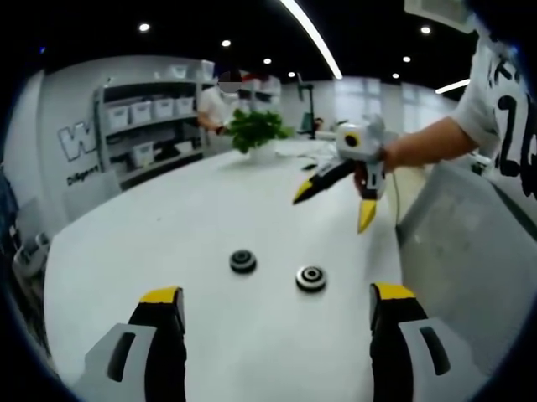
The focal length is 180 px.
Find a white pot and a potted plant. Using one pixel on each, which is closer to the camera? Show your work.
White pot: pixel (263, 154), depth ≈ 90.7 cm
Potted plant: pixel (254, 129), depth ≈ 81.6 cm
Compare the depths: 81.6 < 90.7
Closer: potted plant
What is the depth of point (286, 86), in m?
4.541
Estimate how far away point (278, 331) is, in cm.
17.4
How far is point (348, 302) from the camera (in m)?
0.199
